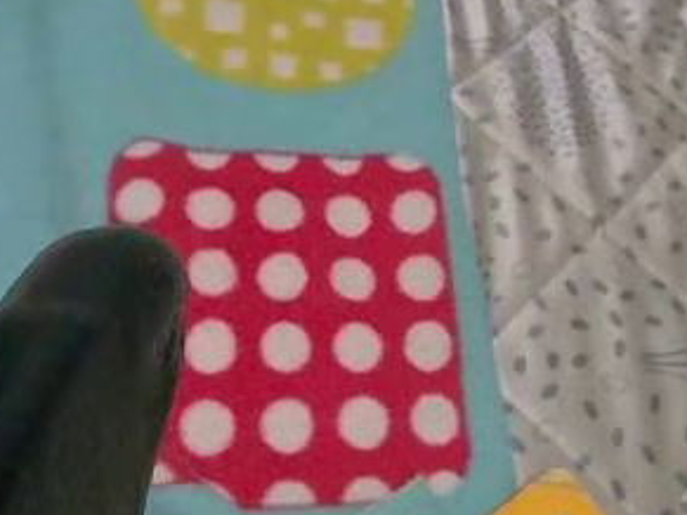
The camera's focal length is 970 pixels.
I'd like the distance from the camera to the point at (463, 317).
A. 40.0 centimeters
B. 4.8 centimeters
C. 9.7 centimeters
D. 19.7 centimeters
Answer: A.
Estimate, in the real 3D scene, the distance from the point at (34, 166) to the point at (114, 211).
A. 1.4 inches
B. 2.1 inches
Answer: A.
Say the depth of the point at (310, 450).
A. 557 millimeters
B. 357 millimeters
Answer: B.
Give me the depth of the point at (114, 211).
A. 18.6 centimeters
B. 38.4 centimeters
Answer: B.
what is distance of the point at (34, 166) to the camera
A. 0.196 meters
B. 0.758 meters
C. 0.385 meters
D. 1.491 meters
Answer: C.
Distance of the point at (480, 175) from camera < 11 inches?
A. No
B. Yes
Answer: A.
